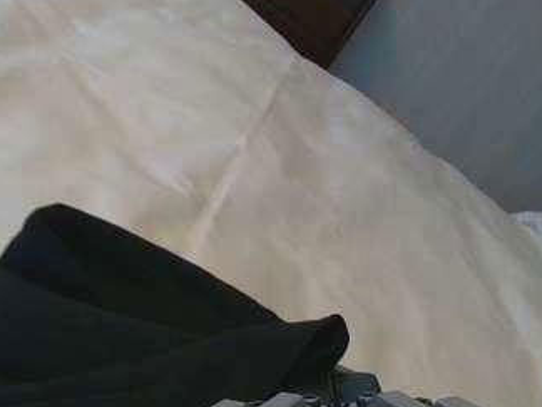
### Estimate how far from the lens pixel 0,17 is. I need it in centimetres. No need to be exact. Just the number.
60

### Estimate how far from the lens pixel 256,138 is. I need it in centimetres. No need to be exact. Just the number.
69

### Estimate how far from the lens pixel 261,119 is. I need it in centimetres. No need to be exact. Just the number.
75

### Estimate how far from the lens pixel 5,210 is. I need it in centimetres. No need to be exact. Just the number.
36

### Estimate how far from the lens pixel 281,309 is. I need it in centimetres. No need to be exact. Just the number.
45

